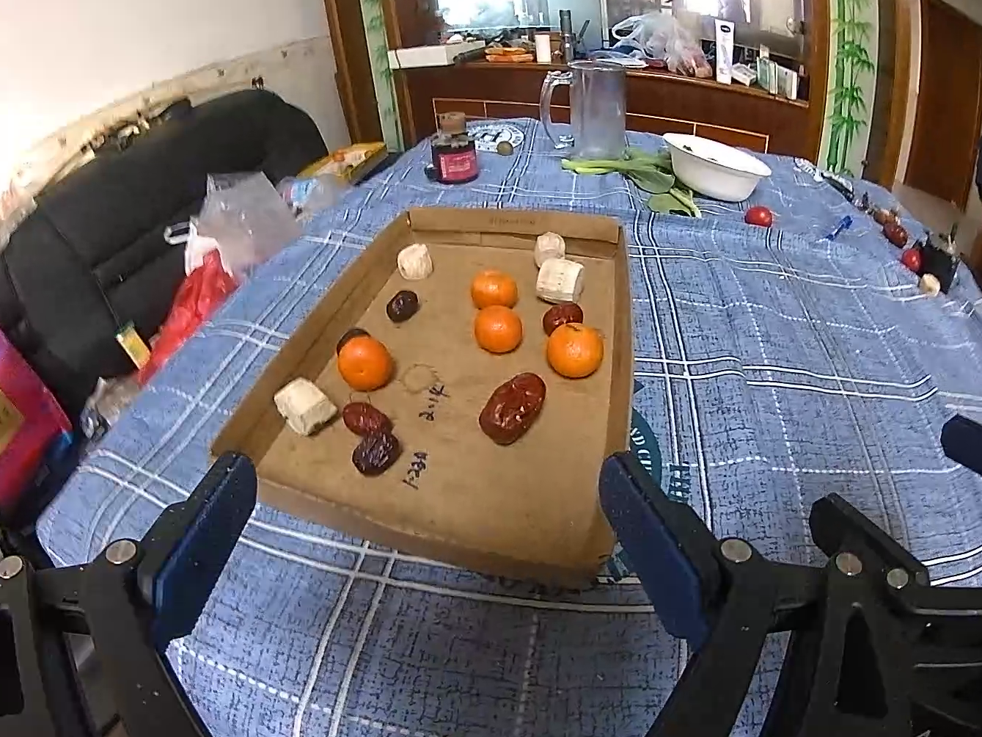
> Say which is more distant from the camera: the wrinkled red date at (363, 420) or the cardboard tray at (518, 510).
Farther: the wrinkled red date
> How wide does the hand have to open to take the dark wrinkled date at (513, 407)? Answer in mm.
About 27 millimeters.
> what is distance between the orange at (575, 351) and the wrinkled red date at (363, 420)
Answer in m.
The distance is about 0.131 meters.
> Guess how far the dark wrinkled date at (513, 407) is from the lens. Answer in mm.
Roughly 233 millimeters from the viewpoint.
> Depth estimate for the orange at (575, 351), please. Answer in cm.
The camera is 26.0 centimeters from the orange at (575, 351).
